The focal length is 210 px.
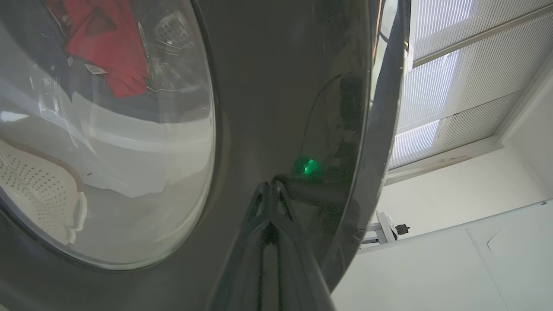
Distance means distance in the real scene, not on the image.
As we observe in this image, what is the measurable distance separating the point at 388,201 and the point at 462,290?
3.602ft

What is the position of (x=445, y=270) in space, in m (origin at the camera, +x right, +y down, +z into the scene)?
(0.860, 0.610, 1.018)

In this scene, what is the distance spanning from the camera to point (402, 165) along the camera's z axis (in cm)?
216.7

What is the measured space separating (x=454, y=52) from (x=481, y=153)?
1254 millimetres

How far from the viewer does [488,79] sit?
146.7 cm

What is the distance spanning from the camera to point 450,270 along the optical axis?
100.6 cm

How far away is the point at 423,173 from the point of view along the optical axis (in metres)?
2.04

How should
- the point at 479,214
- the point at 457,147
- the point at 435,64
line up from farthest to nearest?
the point at 457,147, the point at 479,214, the point at 435,64

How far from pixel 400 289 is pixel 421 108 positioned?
1261 mm

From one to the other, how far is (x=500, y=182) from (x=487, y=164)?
193mm

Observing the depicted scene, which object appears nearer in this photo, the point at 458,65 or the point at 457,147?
the point at 458,65

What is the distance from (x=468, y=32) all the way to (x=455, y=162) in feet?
4.24

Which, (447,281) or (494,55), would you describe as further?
(494,55)

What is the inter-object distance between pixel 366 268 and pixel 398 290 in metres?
0.19

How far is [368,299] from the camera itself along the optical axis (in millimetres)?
1132

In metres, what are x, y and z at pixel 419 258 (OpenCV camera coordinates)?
(0.778, 0.592, 1.108)

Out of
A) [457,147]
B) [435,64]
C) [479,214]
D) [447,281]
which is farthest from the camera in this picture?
[457,147]

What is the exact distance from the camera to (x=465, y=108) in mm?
1659

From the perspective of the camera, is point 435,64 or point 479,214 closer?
point 435,64

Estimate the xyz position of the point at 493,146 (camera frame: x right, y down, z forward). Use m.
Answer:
(2.076, -0.041, 1.905)

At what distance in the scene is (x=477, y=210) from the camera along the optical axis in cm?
166.0

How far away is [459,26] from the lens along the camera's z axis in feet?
3.71

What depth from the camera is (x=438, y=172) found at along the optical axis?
6.511ft
